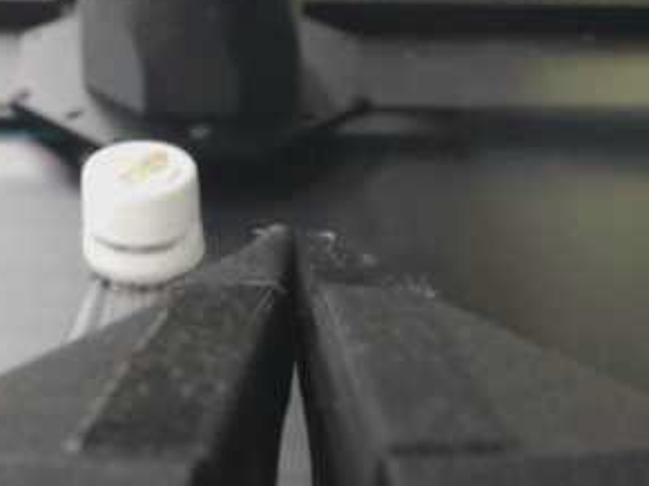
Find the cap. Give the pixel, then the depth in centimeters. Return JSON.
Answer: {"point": [139, 208], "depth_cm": 38.2}
